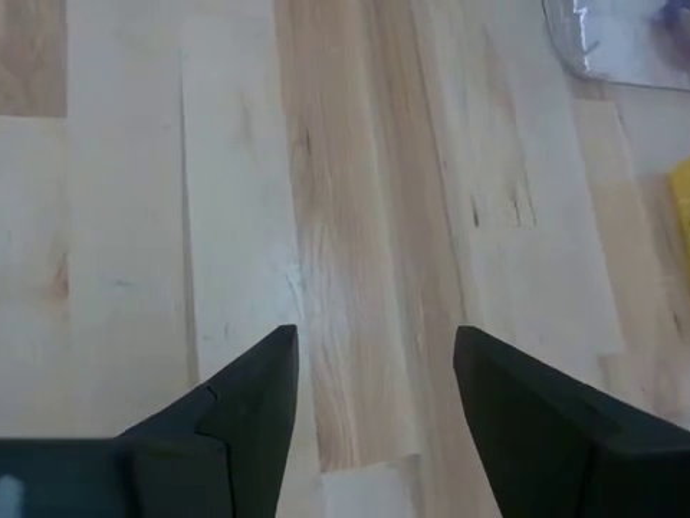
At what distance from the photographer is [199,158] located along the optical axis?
192 millimetres

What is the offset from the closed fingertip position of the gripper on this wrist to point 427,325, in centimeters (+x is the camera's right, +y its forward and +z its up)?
(2.9, 10.3, -1.1)

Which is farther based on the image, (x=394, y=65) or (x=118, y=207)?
(x=394, y=65)

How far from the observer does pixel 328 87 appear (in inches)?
8.74

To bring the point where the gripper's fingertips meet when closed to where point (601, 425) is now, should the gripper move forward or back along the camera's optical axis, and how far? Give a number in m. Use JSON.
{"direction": "back", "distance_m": 0.047}

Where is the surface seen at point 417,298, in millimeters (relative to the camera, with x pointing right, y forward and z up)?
(33, 214, -18)

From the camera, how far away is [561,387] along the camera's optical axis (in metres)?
0.074

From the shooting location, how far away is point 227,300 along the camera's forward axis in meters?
0.184

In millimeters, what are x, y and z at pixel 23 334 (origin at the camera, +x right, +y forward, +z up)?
(-111, 157, -26)

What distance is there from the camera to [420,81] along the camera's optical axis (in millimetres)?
242

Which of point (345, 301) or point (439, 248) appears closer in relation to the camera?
point (345, 301)

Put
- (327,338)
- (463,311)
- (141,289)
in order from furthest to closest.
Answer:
(463,311) > (327,338) > (141,289)

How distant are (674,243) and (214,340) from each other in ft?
0.893

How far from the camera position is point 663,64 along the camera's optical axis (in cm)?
31.6

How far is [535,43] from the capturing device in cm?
27.8

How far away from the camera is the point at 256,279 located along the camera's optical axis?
0.623 feet

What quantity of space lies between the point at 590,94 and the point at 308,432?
0.839 feet

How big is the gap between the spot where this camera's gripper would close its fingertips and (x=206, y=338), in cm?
9.3

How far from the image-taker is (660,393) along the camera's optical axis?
25.3 cm

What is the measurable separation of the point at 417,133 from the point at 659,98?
0.624 ft

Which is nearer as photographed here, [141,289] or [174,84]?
[141,289]

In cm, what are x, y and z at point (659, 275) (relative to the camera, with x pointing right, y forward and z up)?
(18.2, 27.2, -1.0)

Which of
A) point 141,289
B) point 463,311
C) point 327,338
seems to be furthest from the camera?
point 463,311

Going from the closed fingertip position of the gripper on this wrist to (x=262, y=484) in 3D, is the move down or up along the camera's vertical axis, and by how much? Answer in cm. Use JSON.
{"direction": "down", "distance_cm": 1.7}

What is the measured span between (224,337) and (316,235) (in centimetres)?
5.8

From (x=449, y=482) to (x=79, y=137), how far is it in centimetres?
20.7

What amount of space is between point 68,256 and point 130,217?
0.026 meters
